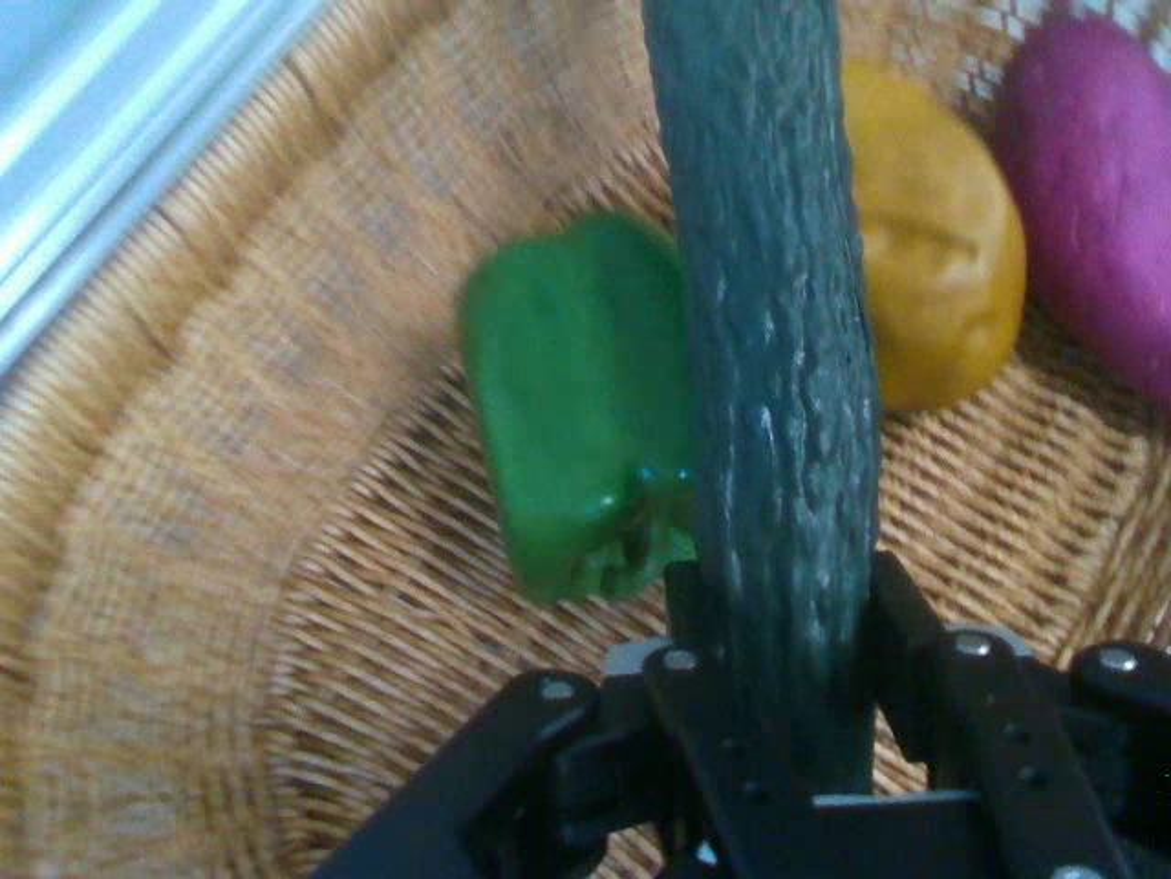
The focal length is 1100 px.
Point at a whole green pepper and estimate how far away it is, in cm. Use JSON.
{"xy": [571, 319], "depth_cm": 24.1}
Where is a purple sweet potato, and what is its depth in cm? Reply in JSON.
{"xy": [1084, 114], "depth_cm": 27.4}
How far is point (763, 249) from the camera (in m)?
0.163
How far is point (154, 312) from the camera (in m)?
0.250
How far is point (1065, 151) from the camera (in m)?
0.274
